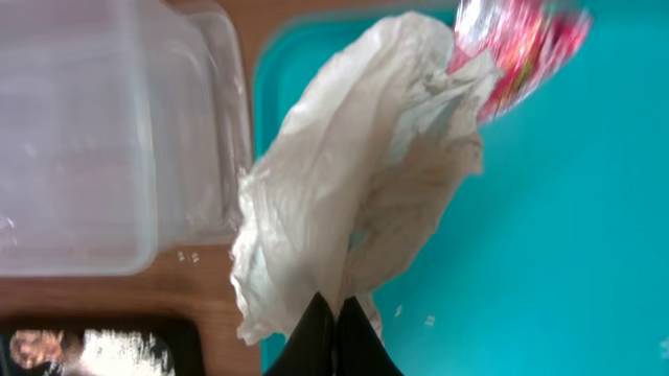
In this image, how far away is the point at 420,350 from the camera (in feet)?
0.863

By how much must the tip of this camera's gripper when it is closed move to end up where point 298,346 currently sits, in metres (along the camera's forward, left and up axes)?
(-0.032, 0.006, 0.004)

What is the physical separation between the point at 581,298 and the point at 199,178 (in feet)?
1.014

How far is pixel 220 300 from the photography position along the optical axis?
0.998 ft

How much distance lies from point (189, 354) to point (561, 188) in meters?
0.334

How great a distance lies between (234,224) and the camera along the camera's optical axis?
0.957ft

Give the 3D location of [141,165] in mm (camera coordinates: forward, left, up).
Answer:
(189, 109, 13)

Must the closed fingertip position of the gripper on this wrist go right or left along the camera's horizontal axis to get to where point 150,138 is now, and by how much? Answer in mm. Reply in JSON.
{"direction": "left", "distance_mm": 103}

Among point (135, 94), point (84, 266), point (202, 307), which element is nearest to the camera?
point (135, 94)

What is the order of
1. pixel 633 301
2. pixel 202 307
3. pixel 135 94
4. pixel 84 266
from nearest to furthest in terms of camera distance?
pixel 135 94, pixel 633 301, pixel 202 307, pixel 84 266

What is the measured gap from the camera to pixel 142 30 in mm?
191

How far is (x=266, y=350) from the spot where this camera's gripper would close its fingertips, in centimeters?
22.5

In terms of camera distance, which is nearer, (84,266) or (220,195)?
(220,195)

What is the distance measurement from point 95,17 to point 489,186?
13.73 inches

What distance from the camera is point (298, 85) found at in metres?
0.267

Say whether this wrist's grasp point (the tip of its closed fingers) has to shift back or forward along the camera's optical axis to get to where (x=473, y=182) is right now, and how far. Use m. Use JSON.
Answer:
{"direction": "forward", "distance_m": 0.149}

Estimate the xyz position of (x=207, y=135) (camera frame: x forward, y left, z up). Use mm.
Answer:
(290, 110, 46)

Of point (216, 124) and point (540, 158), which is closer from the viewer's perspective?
point (540, 158)

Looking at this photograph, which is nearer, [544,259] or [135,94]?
[135,94]

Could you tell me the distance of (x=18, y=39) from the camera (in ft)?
1.037

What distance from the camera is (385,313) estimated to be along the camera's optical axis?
0.267 metres

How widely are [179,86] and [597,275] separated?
35.4 centimetres

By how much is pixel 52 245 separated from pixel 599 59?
49.6 cm

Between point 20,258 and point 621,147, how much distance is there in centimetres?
54.2

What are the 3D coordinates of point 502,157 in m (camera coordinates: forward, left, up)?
(0.239, -0.118, 0.023)

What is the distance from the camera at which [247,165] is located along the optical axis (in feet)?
0.919

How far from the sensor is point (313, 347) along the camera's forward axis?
63mm
